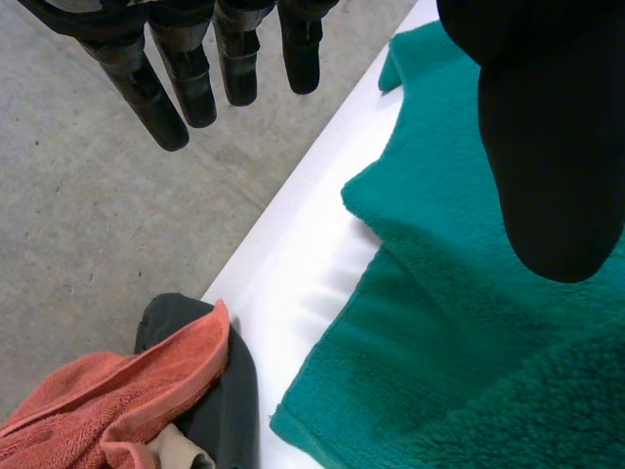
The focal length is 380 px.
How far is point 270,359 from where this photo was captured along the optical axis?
319mm

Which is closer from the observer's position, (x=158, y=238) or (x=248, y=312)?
(x=248, y=312)

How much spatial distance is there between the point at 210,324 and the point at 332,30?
1.973ft

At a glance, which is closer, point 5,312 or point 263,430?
point 263,430

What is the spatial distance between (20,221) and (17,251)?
0.041 meters

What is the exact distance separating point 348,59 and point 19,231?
2.030 ft

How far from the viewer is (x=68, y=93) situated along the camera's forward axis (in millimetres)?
531

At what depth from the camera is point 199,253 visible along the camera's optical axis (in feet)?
2.063

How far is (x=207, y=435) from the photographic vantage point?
28.6 centimetres

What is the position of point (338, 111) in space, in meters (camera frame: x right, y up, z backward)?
(0.047, 0.236, -0.717)

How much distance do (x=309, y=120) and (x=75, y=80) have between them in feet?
1.222

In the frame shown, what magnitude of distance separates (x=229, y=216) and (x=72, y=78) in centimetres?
29.5

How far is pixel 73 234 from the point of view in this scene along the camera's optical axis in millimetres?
543

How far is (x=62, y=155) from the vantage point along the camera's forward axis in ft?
1.744

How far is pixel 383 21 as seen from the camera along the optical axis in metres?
0.777

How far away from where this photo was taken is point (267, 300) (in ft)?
1.299

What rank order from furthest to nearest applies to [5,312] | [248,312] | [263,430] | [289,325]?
[5,312], [248,312], [289,325], [263,430]

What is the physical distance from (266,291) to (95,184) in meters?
0.329

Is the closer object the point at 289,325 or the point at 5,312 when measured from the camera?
the point at 289,325

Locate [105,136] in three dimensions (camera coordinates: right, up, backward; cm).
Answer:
(-30.2, 14.8, -55.5)

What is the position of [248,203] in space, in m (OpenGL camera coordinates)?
(-0.112, 0.059, -0.666)

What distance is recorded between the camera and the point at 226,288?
0.538 meters

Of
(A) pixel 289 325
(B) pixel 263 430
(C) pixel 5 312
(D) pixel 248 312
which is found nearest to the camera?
(B) pixel 263 430
